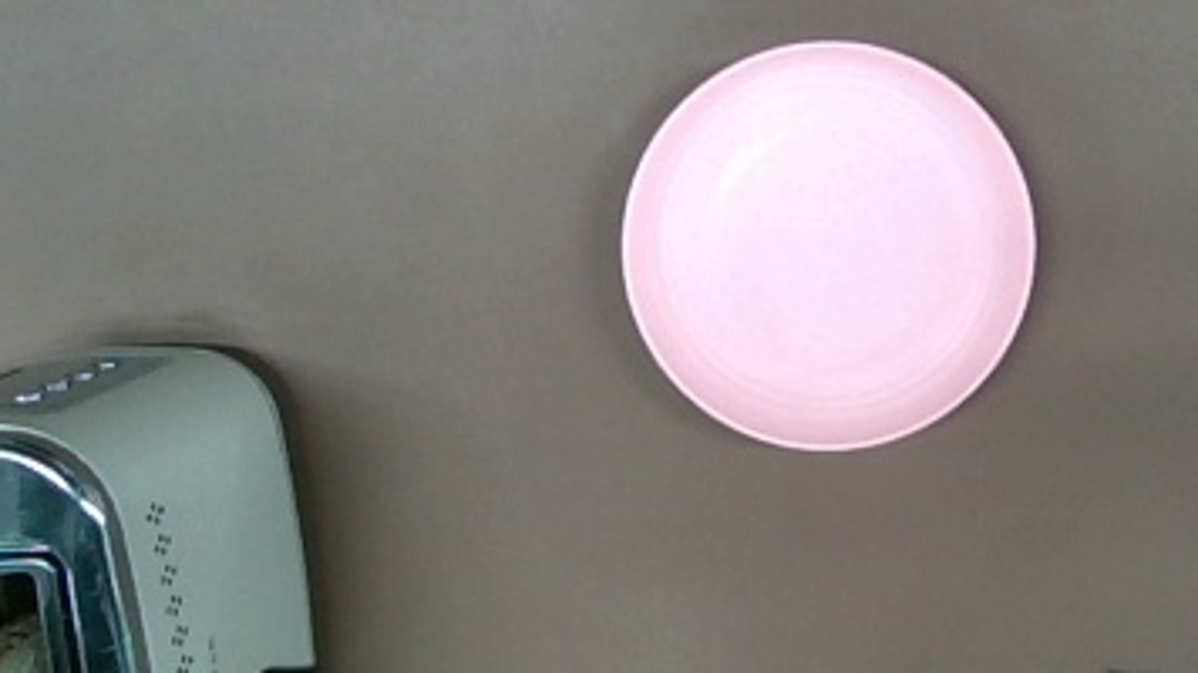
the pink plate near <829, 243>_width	20.3 centimeters
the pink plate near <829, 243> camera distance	64.7 centimeters
